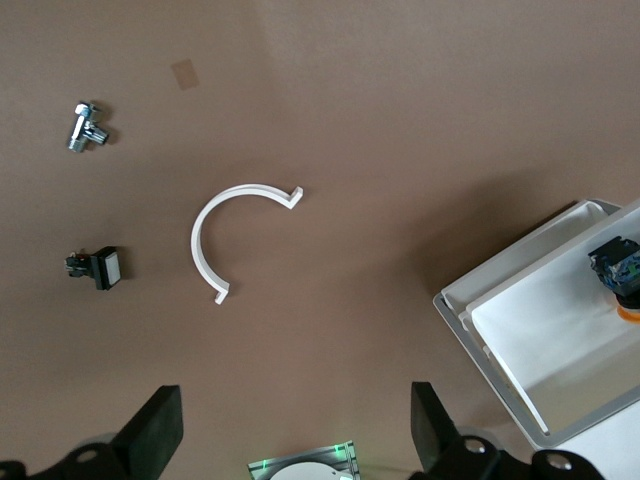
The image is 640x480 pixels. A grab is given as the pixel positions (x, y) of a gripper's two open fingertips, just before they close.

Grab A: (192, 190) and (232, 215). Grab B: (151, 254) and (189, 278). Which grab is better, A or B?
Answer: A

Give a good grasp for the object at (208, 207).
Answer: [[196, 204], [215, 216]]

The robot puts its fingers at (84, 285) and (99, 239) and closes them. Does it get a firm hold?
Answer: Yes

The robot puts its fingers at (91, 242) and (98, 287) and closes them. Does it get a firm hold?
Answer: Yes

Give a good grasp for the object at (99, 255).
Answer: [[59, 259], [128, 276]]

